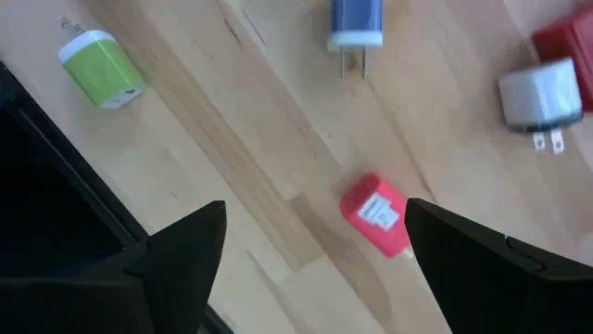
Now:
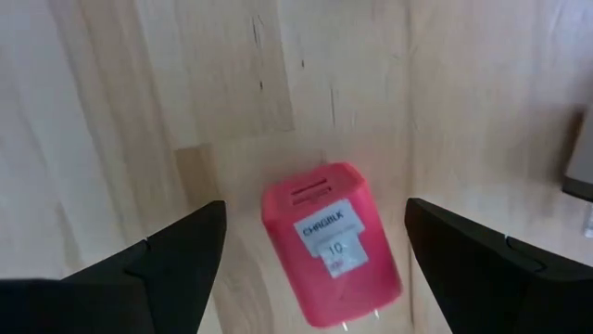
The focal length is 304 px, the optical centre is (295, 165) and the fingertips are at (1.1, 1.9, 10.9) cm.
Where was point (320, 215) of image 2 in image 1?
[367, 204]
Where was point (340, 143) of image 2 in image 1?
[366, 161]
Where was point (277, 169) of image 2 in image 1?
[340, 188]
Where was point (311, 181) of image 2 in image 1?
[358, 189]
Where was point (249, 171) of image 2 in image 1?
[327, 195]
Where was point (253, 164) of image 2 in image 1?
[327, 191]
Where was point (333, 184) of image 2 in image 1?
[368, 187]
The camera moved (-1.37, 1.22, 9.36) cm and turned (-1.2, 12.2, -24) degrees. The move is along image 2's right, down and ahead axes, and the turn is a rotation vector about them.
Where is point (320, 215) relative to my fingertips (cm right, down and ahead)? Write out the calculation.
Match in image 1: (367, 204)
Lens distortion: small
With the camera's turn undone = (367, 204) rotated by (1.2, -12.2, 24) degrees = (283, 209)
Disparity in x = 283 - 320 = -37 px
Pixels from centre = 283 - 295 = -12 px
Depth = (focal length * move right - pixels from centre * move ahead) / disparity = (304 * (-1.37) - (-12) * 9.36) / (-37) = (-416.48 - (-112.32)) / (-37) = -304.16 / (-37) = 8.2 cm
Right of the camera = (x - centre x) * depth / focal length = (320 - 295) * 8.2 / 304 = 0.7 cm
Down from the camera = (y - centre y) * depth / focal length = (215 - 165) * 8.2 / 304 = 1.3 cm
Offset = (right, down, depth) - fingertips = (0.7, 1.3, 8.2) - (1.1, 1.9, 10.9) = (-0.4, -0.6, -2.7) cm
Between the fingers? maybe
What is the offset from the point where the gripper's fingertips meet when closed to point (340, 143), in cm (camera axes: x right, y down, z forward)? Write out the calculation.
Match in image 1: (366, 161)
Lens distortion: small
With the camera's turn undone = (366, 161) rotated by (1.2, -12.2, 24) degrees = (299, 170)
Disparity in x = 299 - 340 = -41 px
Pixels from centre = 299 - 295 = 4 px
Depth = (focal length * move right - pixels from centre * move ahead) / disparity = (304 * (-1.37) - 4 * 9.36) / (-41) = (-416.48 - 37.44) / (-41) = -453.92 / (-41) = 11.1 cm
Right of the camera = (x - centre x) * depth / focal length = (340 - 295) * 11.1 / 304 = 1.6 cm
Down from the camera = (y - centre y) * depth / focal length = (143 - 165) * 11.1 / 304 = -0.8 cm
Offset = (right, down, depth) - fingertips = (1.6, -0.8, 11.1) - (1.1, 1.9, 10.9) = (0.5, -2.7, 0.2) cm
Between the fingers? no
